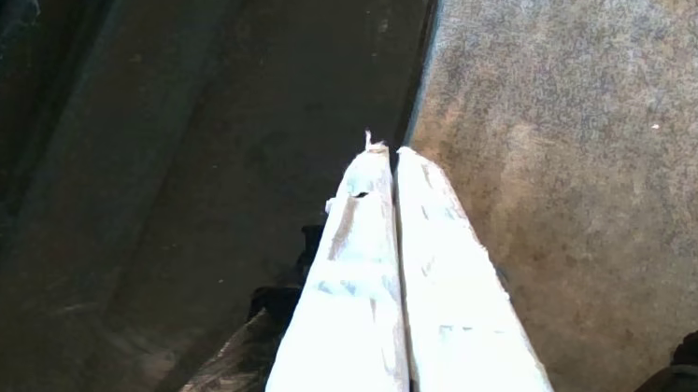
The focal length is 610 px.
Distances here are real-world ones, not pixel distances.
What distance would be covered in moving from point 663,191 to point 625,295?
11.1 cm

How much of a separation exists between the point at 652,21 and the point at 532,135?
17.2 centimetres

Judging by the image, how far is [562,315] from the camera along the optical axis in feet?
1.970

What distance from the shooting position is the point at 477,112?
0.616 metres

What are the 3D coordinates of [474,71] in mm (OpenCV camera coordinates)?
(127, -127, 619)

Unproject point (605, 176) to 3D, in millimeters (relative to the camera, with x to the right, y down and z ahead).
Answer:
(256, -19, 611)

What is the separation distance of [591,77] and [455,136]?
15.1cm

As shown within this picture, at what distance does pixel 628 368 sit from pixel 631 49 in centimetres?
32.0

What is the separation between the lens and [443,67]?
0.621m

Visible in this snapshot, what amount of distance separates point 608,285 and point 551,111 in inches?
7.17

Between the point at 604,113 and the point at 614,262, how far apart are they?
0.150 metres

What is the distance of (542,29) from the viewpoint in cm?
62.2

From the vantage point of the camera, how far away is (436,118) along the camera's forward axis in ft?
2.021

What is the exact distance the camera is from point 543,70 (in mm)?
619

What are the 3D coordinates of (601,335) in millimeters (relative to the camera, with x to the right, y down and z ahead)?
(248, 138, 599)

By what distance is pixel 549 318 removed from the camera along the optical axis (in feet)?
1.969

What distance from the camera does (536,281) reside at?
60.3cm

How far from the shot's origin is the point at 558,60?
24.40 inches
